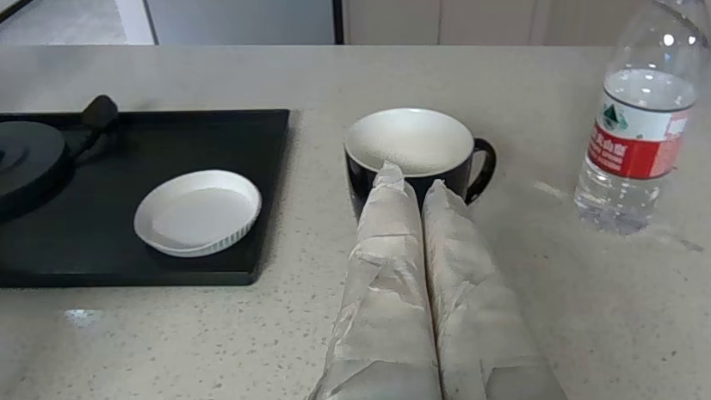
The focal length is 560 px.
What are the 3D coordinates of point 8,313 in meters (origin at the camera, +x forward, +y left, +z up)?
(0.401, 0.248, -0.082)

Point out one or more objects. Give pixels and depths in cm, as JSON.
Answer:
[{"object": "cup", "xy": [413, 141], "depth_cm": 42.4}, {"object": "bottle", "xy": [639, 103], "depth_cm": 36.8}]

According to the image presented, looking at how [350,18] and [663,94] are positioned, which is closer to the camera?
[663,94]

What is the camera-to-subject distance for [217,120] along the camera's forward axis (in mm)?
588

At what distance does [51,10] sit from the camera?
3.420 m

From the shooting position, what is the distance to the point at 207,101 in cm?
62.5

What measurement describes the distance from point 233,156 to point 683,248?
1.299 feet

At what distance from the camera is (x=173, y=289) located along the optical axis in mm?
414

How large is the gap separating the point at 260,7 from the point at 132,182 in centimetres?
152.7

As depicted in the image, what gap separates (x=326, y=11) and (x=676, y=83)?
5.397 feet

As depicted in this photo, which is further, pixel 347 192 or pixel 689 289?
pixel 347 192

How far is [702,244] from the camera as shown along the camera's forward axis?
16.78 inches

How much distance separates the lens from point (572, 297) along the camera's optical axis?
39.1 cm

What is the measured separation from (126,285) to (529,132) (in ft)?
1.281

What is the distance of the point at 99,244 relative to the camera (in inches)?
17.74

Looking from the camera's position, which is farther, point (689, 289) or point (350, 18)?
point (350, 18)

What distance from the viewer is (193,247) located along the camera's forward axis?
1.448 feet

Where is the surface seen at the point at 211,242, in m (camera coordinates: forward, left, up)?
(0.446, 0.113, -0.034)
